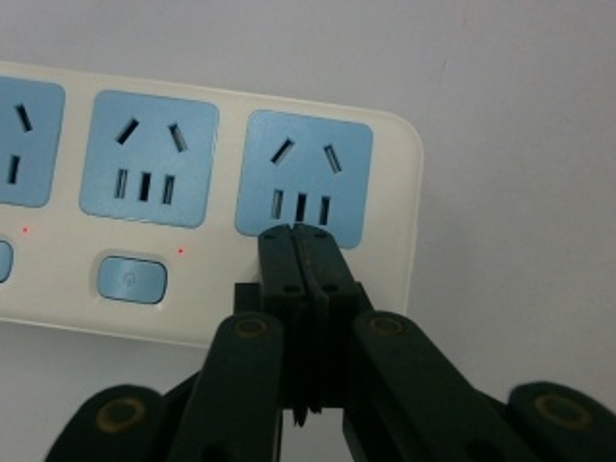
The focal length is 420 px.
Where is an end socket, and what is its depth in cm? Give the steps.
Pixel: (305, 174)
Edges: (241, 170), (367, 186)
Apparent span = sqrt((367 - 241)^2 + (186 - 170)^2) = 127 px
Actual span: about 3.4 cm
Distance from the camera = focal length * actual span / apparent span = 420 * 3.4 / 127 = 11.2 cm
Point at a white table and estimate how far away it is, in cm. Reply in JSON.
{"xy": [543, 145], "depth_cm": 14.4}
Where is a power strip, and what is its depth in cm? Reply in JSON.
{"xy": [139, 193], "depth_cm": 11.2}
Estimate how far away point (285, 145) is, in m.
0.11
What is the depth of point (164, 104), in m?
0.11
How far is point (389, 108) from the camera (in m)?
0.14
